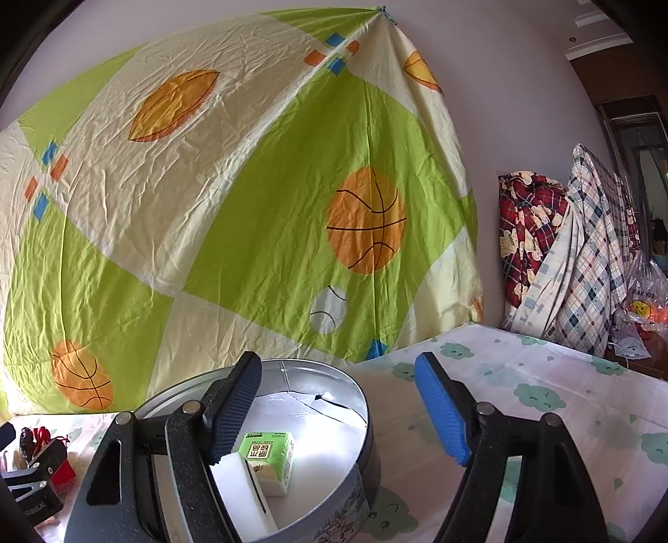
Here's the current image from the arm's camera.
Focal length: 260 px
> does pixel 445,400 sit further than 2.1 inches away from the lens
yes
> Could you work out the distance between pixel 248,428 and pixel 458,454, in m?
roughly 0.280 meters
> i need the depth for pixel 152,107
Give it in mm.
roughly 239 millimeters
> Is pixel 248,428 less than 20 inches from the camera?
yes
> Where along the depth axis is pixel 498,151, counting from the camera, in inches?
roughly 19.1 inches
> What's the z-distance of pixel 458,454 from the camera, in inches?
roughly 2.4 inches
